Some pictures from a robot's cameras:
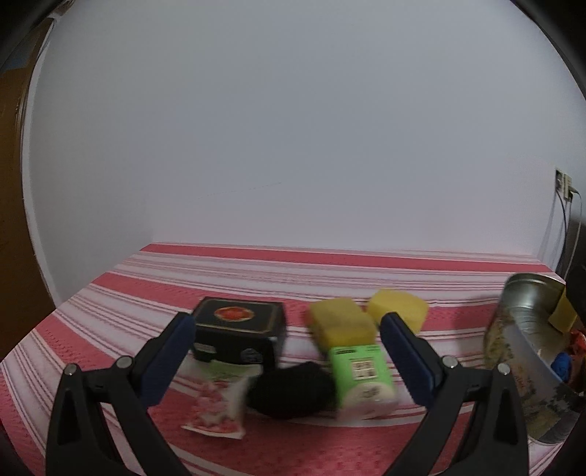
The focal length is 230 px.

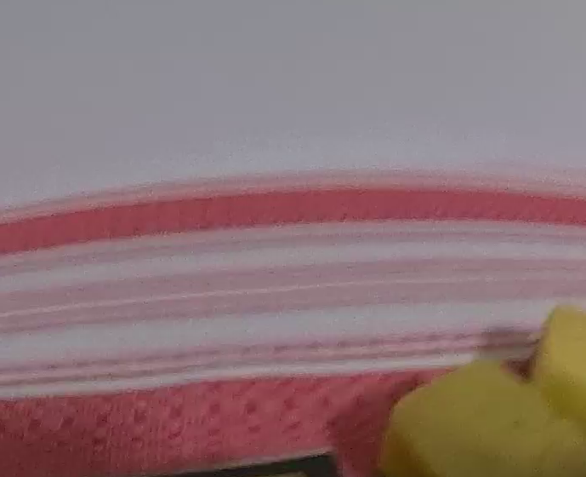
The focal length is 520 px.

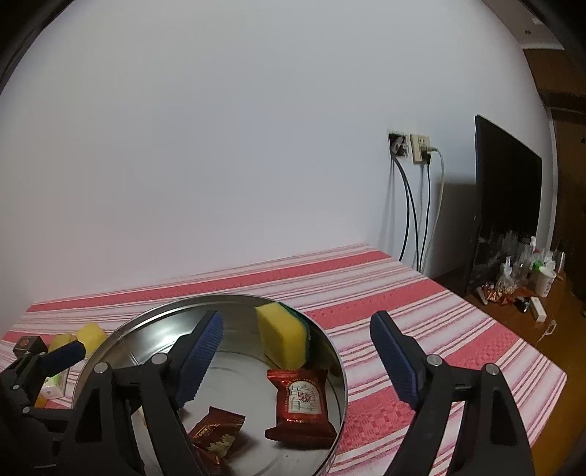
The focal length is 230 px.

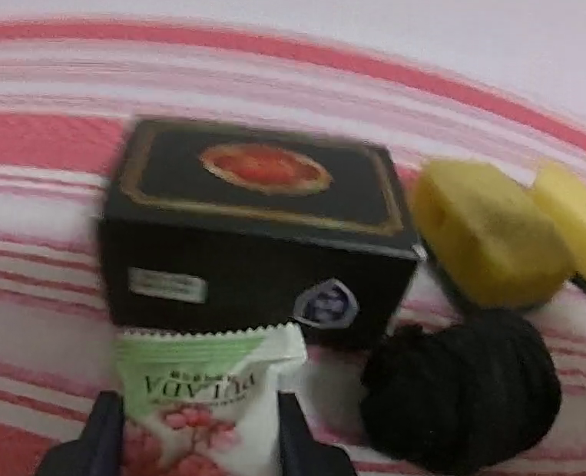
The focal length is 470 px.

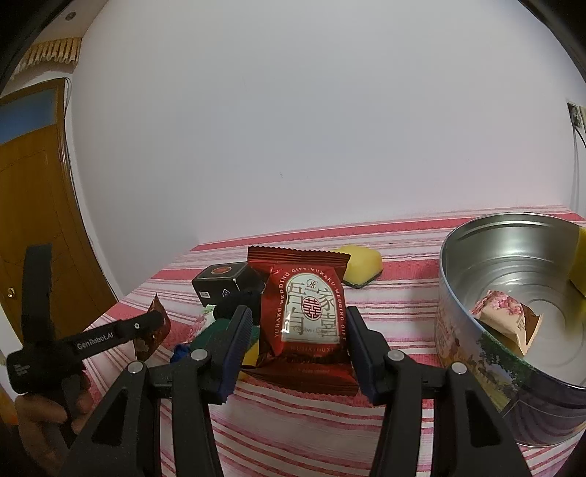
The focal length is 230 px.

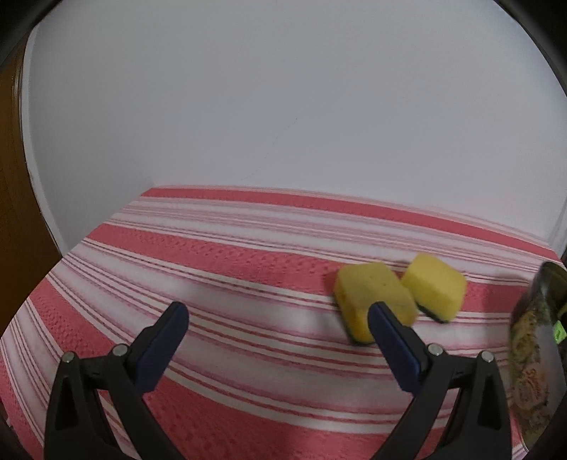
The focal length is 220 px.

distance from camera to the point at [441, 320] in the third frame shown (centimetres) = 27.3
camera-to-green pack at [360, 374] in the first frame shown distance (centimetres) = 14.8
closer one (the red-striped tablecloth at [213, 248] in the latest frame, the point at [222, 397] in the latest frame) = point at [222, 397] in the latest frame
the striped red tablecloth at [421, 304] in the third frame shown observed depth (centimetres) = 31.9
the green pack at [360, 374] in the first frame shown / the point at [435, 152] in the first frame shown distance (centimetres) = 44.1
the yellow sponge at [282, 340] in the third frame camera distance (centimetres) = 20.1
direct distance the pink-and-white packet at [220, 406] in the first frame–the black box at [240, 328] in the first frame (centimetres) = 7.1
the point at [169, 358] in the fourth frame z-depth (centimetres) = 11.8
